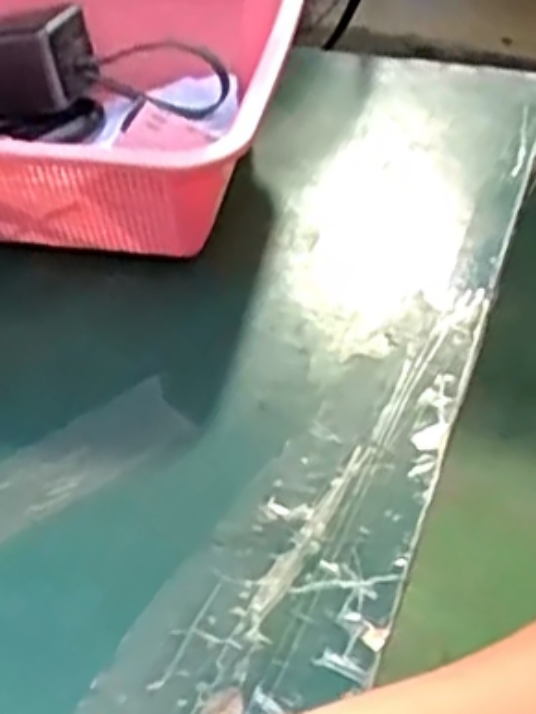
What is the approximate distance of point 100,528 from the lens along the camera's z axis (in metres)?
0.430

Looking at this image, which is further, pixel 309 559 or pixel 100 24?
pixel 100 24

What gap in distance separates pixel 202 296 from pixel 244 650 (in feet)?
0.747

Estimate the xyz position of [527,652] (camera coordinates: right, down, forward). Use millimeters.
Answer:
(79, 89, 313)

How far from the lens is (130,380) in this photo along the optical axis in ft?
1.667

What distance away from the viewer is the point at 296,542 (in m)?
0.426

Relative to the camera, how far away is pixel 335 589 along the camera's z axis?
409 mm

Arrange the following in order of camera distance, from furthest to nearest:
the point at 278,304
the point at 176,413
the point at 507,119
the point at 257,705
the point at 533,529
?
the point at 533,529 → the point at 507,119 → the point at 278,304 → the point at 176,413 → the point at 257,705

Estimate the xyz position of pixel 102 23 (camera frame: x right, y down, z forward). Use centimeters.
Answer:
(-10.6, -21.0, 67.7)

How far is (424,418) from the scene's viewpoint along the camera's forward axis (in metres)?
0.478

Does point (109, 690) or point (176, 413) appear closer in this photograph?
point (109, 690)

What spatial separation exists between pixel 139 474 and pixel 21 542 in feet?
0.198

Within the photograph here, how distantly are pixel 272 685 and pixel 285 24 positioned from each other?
37.3cm

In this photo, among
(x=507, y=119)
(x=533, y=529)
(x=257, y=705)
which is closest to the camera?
(x=257, y=705)

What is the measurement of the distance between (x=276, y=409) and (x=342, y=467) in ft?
0.160

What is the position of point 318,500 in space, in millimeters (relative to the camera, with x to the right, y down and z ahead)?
(22, 62, 443)

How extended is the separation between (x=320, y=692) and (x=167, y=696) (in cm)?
5.7

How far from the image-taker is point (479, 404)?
4.891 ft

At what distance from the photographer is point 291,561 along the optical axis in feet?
1.377

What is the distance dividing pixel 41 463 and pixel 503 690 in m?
0.243

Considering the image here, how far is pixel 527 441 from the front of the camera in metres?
1.454

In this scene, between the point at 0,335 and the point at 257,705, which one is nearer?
the point at 257,705

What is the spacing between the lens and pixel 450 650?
1316 millimetres
